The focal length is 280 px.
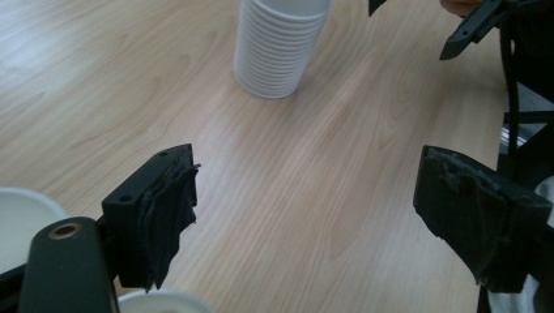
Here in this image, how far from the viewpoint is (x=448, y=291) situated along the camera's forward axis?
0.24 metres

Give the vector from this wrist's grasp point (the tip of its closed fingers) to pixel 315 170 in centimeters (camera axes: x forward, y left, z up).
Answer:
(15.1, -2.6, -0.5)

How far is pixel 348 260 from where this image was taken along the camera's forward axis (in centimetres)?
23.1

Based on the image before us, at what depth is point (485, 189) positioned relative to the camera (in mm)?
69

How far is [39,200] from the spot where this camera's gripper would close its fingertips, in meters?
0.12

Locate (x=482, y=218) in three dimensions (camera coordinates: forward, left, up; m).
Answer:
(0.070, -0.051, -0.015)

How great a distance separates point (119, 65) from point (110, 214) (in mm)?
258

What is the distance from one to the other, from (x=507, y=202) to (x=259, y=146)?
212 mm

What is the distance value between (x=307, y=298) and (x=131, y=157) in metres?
0.18

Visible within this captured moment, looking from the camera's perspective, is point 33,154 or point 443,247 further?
point 443,247

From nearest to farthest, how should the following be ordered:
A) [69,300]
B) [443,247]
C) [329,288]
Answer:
1. [69,300]
2. [329,288]
3. [443,247]

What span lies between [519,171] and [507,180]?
37.6 centimetres

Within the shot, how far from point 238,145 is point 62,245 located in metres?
0.20

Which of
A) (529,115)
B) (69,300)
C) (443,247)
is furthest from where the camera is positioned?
(529,115)

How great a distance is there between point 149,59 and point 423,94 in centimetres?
31.5

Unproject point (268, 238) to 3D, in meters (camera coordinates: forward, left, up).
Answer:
(0.226, 0.007, -0.065)

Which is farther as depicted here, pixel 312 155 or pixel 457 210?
pixel 312 155

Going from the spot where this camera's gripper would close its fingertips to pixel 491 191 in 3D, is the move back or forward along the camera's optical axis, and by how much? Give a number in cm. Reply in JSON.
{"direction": "back", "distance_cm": 4.5}

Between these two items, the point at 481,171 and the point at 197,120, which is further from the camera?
the point at 197,120

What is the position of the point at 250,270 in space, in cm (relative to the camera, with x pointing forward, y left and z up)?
(21.2, 2.0, -8.5)

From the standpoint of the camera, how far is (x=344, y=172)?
26.9 cm

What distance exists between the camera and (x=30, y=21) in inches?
10.81

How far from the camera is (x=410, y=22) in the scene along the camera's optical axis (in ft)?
1.36

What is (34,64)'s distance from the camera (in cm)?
25.4

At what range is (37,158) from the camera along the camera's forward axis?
0.22 m

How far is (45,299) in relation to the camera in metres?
0.05

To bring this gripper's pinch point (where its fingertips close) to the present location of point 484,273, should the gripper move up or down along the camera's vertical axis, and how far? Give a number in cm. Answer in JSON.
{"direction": "down", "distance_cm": 2.1}
